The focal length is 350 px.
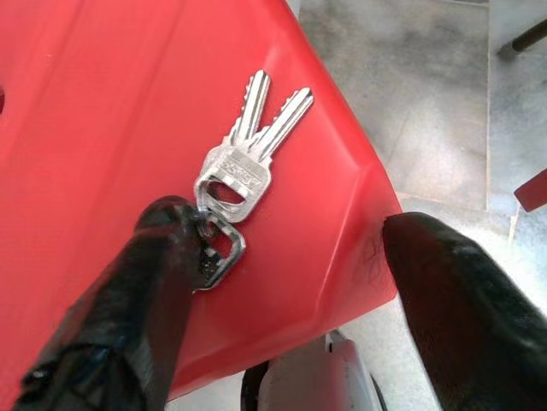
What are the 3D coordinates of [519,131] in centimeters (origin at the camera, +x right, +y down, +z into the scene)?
(37.1, -10.8, 51.5)

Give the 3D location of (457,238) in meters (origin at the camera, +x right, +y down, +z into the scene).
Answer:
(0.040, 0.008, 0.074)

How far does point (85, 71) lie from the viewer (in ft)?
0.43

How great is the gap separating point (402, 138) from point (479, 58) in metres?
0.18

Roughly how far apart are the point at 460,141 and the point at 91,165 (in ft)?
1.79

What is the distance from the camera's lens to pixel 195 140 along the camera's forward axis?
0.12 m

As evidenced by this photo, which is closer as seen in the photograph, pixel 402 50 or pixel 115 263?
pixel 115 263

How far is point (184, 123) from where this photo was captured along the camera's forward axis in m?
0.12

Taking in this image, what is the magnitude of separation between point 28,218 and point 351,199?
0.11m

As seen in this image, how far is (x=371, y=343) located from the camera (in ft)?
1.65

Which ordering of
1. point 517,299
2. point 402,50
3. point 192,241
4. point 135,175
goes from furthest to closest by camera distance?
point 402,50 > point 135,175 > point 192,241 > point 517,299

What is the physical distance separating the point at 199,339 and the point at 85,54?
114 mm

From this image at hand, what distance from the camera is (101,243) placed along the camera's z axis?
0.12 metres

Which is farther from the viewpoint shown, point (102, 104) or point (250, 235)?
point (102, 104)

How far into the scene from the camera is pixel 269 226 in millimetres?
103

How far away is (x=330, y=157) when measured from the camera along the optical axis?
102 millimetres

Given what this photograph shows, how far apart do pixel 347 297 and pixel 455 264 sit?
4.1 centimetres

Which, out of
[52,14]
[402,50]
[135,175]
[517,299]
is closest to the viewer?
[517,299]

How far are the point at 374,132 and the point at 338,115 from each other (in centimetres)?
48.5

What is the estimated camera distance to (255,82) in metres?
0.11

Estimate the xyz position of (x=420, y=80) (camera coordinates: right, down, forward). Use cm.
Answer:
(23.9, -20.0, 55.6)

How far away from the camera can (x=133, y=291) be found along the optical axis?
2.37 inches

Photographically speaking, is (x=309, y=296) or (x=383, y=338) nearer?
(x=309, y=296)
